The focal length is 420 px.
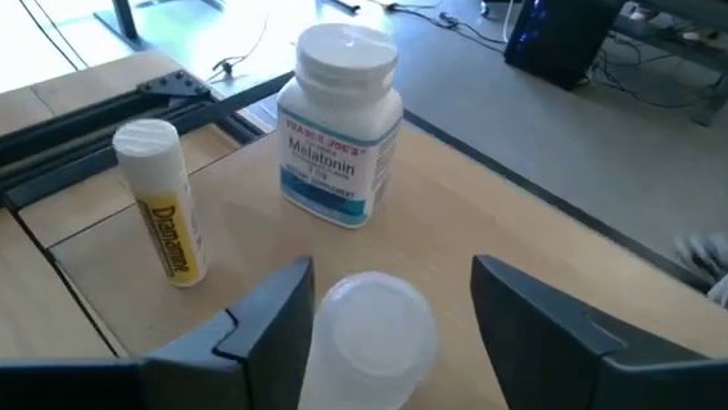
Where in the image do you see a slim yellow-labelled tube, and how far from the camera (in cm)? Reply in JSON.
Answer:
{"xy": [167, 213], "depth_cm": 14.2}

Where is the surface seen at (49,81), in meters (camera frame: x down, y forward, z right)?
(-0.147, 0.487, -0.376)

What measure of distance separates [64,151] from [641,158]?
2.242 m

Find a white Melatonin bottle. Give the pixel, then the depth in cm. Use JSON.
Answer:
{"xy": [340, 122], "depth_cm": 16.2}

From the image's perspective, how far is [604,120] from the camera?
214.6cm

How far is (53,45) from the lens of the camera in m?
1.987

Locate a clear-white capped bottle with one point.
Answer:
(371,329)

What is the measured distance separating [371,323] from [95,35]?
257.5 centimetres

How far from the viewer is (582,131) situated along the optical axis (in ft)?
6.704

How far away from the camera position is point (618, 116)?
7.174 feet

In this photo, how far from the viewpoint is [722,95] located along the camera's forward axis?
236.8 cm

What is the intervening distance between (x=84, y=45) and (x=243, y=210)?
237.5cm

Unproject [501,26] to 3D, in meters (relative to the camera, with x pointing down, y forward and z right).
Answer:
(-1.235, 2.854, 0.950)

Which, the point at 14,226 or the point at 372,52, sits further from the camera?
the point at 14,226

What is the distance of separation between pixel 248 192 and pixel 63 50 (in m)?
2.352

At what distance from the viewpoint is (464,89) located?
217.1 centimetres

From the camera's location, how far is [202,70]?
6.619 ft

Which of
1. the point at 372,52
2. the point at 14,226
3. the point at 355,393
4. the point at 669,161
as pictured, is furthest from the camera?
the point at 669,161

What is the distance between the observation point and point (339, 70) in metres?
0.149

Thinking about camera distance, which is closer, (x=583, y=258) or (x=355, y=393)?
(x=355, y=393)
